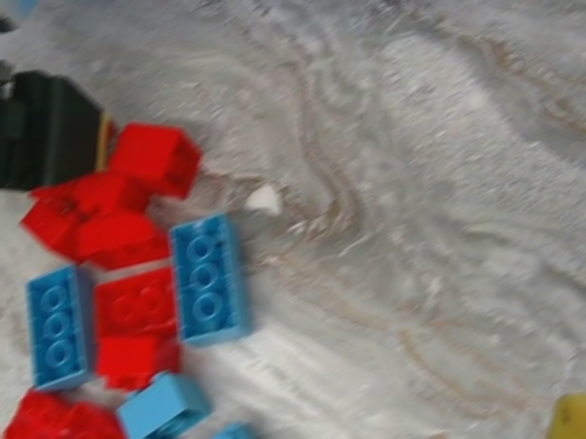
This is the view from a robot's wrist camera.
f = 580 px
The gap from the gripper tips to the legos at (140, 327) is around 8.7 in.
